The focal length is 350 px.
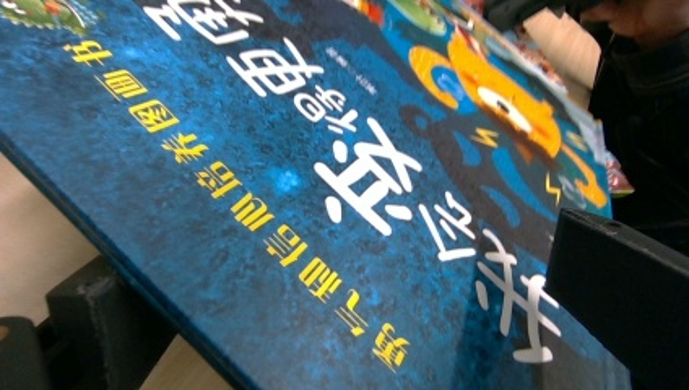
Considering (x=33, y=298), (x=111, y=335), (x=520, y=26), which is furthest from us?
(x=520, y=26)

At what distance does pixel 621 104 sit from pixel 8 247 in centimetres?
54.6

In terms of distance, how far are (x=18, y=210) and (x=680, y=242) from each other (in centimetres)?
52.5

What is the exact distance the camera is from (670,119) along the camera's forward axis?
1.241ft

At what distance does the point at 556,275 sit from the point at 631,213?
50.3cm

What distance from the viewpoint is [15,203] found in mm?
120

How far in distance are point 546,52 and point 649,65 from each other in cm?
9.4

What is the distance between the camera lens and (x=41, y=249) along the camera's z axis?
0.118 meters

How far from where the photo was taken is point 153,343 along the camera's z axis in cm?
6.6

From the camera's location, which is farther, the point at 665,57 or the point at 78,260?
the point at 665,57

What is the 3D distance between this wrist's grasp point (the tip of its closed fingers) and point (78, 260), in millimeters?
102

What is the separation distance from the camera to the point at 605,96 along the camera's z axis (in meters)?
0.415

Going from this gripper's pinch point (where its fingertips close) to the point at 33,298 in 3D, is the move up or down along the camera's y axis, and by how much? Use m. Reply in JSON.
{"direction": "down", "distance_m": 0.025}

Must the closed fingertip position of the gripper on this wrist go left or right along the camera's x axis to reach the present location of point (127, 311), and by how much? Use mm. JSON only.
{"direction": "left", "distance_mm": 46}

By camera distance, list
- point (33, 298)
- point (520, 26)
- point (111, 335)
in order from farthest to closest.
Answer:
point (520, 26)
point (33, 298)
point (111, 335)

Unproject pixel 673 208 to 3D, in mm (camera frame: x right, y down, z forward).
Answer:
(398, 16, 424)

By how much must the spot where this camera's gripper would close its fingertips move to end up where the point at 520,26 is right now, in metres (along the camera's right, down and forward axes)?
(0.135, -0.146, 0.174)

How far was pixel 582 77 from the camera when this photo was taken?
0.388 metres

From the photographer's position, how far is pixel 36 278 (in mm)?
114

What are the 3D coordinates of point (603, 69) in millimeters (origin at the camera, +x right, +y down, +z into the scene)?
(292, -143, 395)

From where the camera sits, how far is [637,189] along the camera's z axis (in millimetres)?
445

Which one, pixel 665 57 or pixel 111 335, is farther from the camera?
pixel 665 57

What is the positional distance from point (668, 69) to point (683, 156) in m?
0.143

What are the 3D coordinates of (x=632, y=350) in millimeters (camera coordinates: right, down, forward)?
(56, 30, 68)

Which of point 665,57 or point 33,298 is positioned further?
point 665,57

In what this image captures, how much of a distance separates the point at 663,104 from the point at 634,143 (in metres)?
0.059

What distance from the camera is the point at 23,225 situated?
0.391 ft
